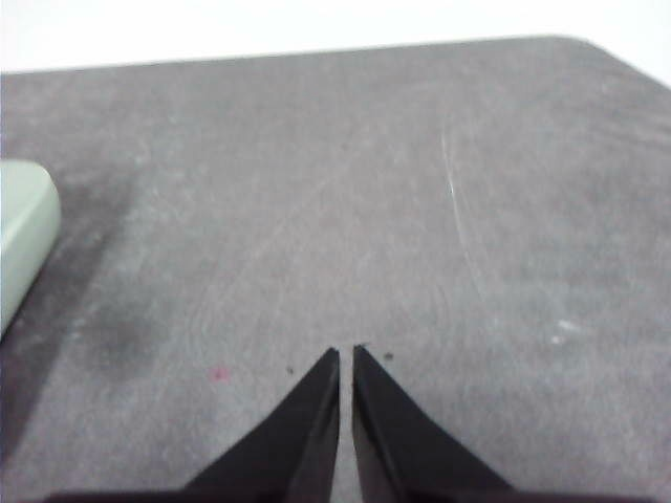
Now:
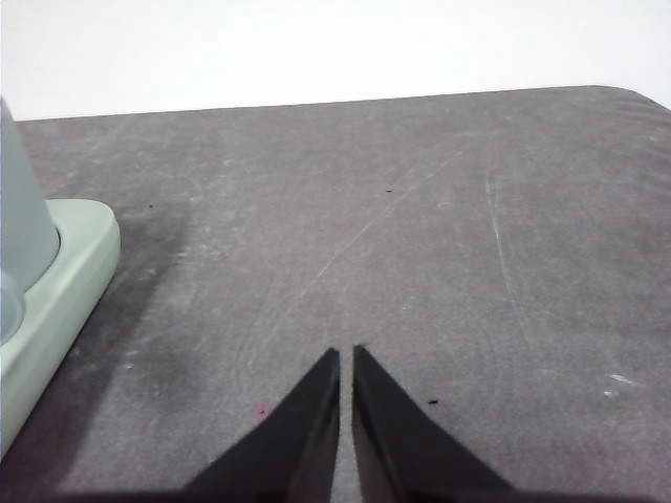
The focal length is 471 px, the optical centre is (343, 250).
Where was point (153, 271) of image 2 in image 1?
[99, 237]
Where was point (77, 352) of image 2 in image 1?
[20, 323]
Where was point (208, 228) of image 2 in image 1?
[155, 190]
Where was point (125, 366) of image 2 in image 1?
[73, 335]
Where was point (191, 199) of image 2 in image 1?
[136, 160]
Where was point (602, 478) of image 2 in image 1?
[548, 420]
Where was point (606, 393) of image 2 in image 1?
[553, 339]
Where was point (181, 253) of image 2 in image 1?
[128, 216]
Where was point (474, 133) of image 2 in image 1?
[431, 85]
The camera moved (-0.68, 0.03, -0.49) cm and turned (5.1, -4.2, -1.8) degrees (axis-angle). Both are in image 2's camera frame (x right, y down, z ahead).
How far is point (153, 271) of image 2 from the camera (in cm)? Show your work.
Match in image 1: (99, 237)
Lens distortion: small
Corrected for the turn = (99, 237) rotated by (-5.1, 4.2, 1.8) degrees = (141, 272)
Shift in x = 141 - 153 = -12 px
Pixels from centre = 141 - 343 = -202 px
Depth = (focal length * move right - pixels from centre * move ahead) / shift = (471 * (-0.68) - (-202) * (-0.49)) / (-12) = (-320.28 - 98.98) / (-12) = -419.26 / (-12) = 34.9 cm
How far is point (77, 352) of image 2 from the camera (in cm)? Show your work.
Match in image 1: (20, 323)
Lens distortion: small
Corrected for the turn = (20, 323) rotated by (-5.1, 4.2, 1.8) degrees = (61, 353)
Shift in x = 61 - 77 = -16 px
Pixels from centre = 61 - 343 = -282 px
Depth = (focal length * move right - pixels from centre * move ahead) / shift = (471 * (-0.68) - (-282) * (-0.49)) / (-16) = (-320.28 - 138.18) / (-16) = -458.46 / (-16) = 28.7 cm
